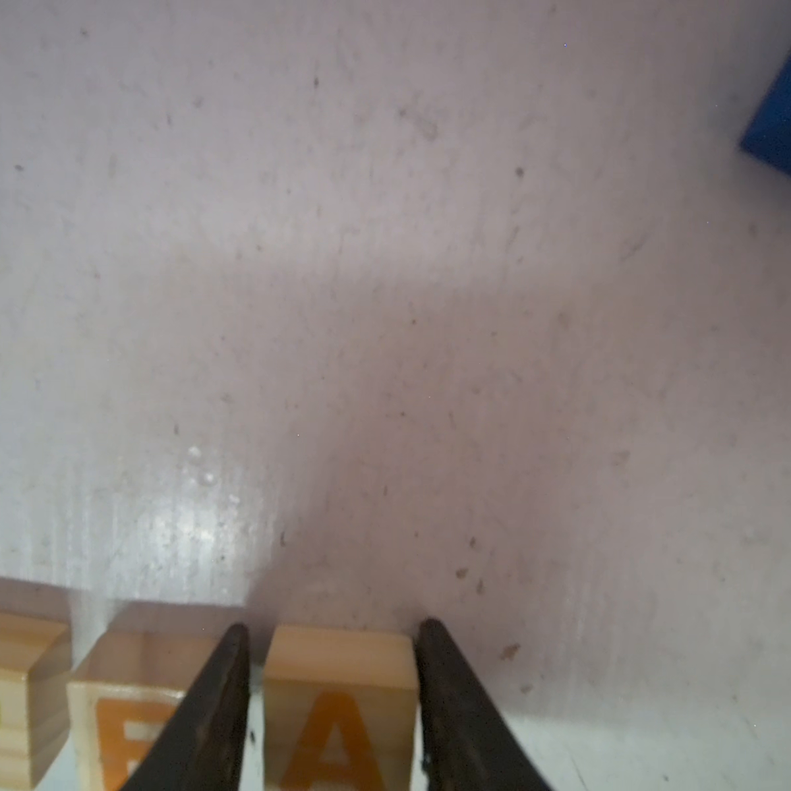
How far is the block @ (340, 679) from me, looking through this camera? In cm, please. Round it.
8 centimeters

